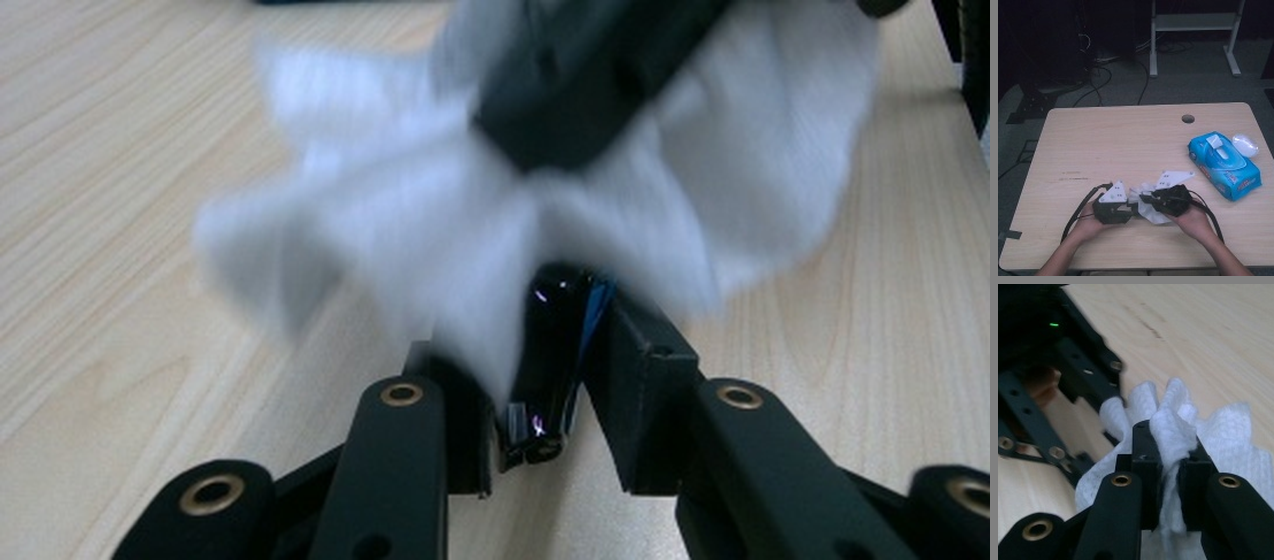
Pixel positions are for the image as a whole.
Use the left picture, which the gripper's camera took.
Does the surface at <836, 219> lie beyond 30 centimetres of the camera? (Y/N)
N.
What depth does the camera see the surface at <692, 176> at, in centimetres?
I'd estimate 9.2 centimetres.
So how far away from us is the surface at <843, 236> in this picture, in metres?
0.176 metres, roughly.
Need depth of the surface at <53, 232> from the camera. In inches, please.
That's 6.7 inches.
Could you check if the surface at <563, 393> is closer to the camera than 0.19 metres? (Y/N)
Y.
